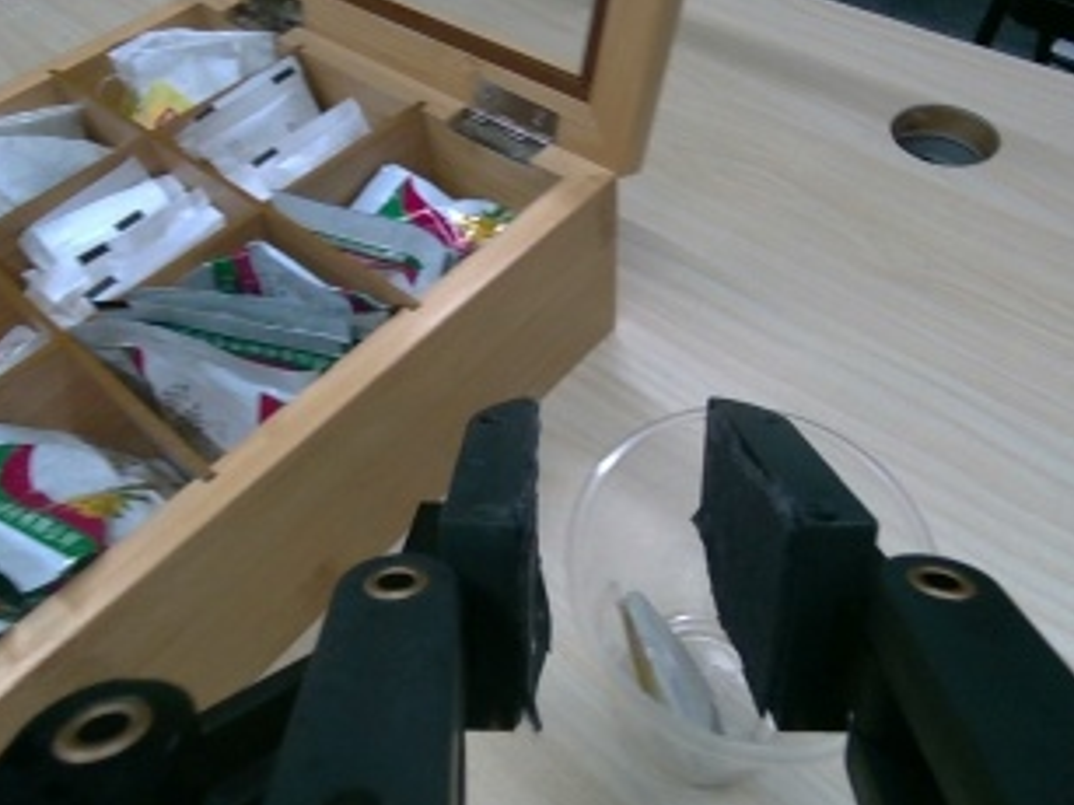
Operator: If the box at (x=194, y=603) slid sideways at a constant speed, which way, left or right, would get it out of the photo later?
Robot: Right.
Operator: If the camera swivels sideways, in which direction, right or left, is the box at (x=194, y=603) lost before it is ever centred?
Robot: Right.
